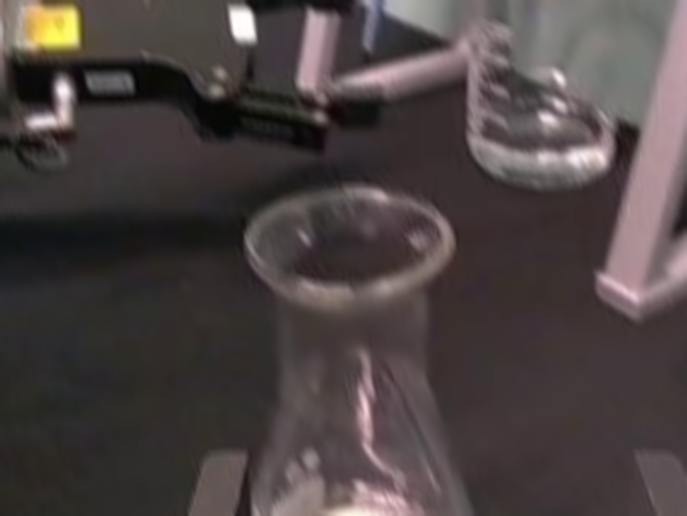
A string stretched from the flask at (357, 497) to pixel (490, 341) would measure 20.1 centimeters.
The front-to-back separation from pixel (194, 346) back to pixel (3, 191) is 13.3 centimeters.
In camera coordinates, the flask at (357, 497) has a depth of 22.4 centimeters.
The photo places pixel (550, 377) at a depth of 39.1 centimeters.
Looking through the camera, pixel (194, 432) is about 37.4 centimeters away.
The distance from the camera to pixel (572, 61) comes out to 49.7 centimeters.
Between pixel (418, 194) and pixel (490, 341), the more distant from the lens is pixel (418, 194).
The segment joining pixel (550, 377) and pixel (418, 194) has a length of 17.0 centimeters.
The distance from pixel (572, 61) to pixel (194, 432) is 27.7 centimeters.
